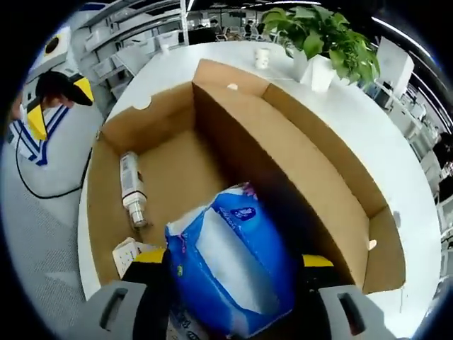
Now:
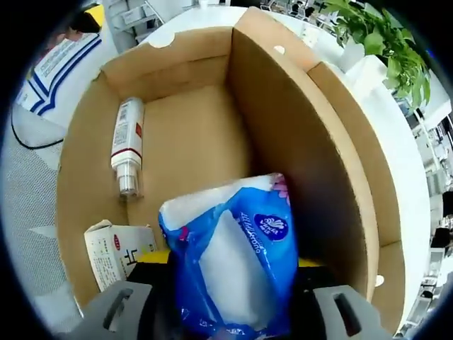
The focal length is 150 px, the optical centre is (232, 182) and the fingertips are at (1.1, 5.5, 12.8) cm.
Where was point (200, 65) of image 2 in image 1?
[174, 117]
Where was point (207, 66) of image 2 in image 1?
[180, 116]
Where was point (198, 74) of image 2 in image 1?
[174, 123]
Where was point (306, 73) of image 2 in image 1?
[261, 97]
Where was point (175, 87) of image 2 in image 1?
[158, 138]
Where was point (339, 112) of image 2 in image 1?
[295, 121]
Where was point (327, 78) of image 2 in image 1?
[279, 96]
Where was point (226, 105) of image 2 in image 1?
[200, 142]
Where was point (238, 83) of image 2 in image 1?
[205, 123]
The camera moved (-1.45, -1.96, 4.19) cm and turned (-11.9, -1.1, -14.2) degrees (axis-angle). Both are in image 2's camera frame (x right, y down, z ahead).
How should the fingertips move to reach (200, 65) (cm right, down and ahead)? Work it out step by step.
Same point in image 1: (174, 117)
Lens distortion: too large to triangulate
Depth by eye ~ 13.3 cm
Right of the camera ~ -3.7 cm
Down from the camera ~ -13.7 cm
From the fingertips = (right, down, depth) - fingertips = (-3.7, -13.7, 13.3) - (1.1, 5.5, 12.8) = (-4.8, -19.2, 0.5) cm
Would the fingertips close on that exact spot? no
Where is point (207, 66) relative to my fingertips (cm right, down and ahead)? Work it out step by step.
Same point in image 1: (180, 116)
Lens distortion: too large to triangulate
Depth by eye ~ 13.7 cm
Right of the camera ~ -3.0 cm
Down from the camera ~ -13.9 cm
From the fingertips = (right, down, depth) - fingertips = (-3.0, -13.9, 13.7) - (1.1, 5.5, 12.8) = (-4.1, -19.4, 0.9) cm
Would the fingertips close on that exact spot? no
